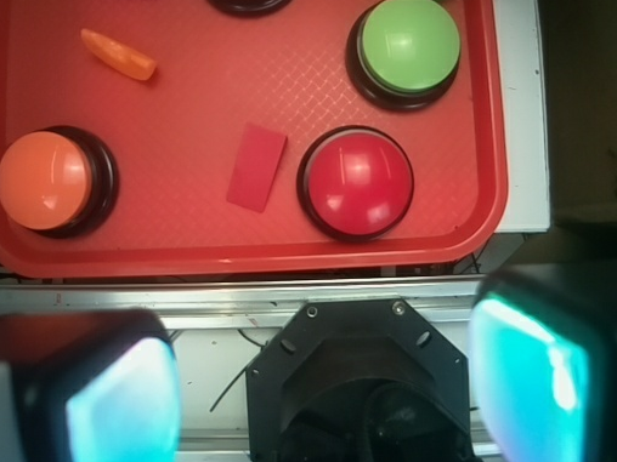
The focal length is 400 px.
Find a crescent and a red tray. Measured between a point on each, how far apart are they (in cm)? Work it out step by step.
Crescent: pixel (120, 55), depth ≈ 29.0 cm
Red tray: pixel (465, 197), depth ≈ 31.2 cm
Difference in the image plane ≈ 28.2 cm
Depth difference = 31.2 − 29.0 = 2.2 cm
Straight-line distance = √(difference in the image plane² + depth difference²) = √(28.2² + 2.2²) = 28.3 cm
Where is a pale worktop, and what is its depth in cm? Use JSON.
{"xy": [521, 113], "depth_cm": 32.2}
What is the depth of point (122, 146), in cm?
30.3
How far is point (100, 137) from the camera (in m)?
0.303
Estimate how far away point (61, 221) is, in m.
0.273
